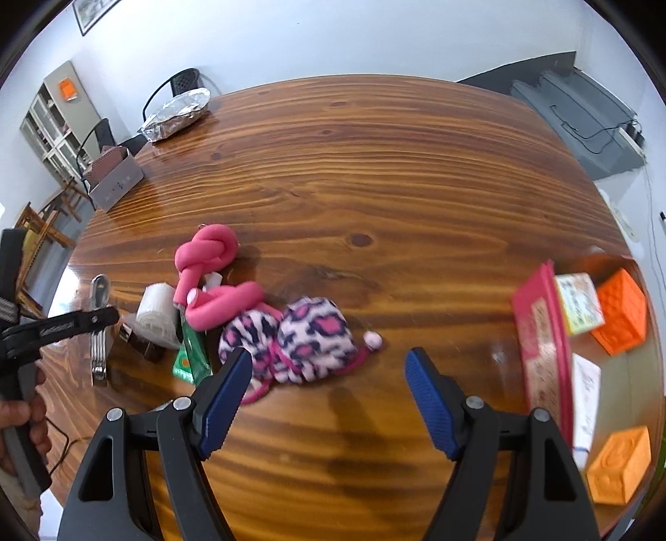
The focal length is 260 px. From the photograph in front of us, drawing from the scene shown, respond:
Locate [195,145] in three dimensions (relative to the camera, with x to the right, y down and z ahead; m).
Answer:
(-0.238, -0.249, 0.367)

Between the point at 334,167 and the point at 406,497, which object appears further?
the point at 334,167

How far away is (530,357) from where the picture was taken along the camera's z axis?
0.140 meters

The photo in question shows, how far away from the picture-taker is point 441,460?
0.432ft

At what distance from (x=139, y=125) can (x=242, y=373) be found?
2.963 meters

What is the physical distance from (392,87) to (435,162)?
0.925ft

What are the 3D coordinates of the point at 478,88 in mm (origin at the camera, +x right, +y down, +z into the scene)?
(362, -470, 397)

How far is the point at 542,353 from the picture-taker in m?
0.125

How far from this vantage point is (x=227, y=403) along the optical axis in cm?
8.4

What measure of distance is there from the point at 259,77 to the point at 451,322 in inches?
77.59

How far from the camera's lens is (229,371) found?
0.309ft

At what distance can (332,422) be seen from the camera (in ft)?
0.511

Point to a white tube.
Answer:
(587,391)

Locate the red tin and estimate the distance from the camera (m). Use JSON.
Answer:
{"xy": [541, 333], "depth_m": 0.129}

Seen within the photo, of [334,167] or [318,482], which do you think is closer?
[318,482]

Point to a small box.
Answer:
(578, 300)

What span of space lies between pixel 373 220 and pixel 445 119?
26.5 centimetres

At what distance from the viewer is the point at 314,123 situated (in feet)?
1.095

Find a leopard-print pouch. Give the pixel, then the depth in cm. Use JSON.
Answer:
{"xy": [308, 333], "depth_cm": 14.5}

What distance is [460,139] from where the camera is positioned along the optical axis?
286 millimetres

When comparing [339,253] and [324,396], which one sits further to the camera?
[339,253]
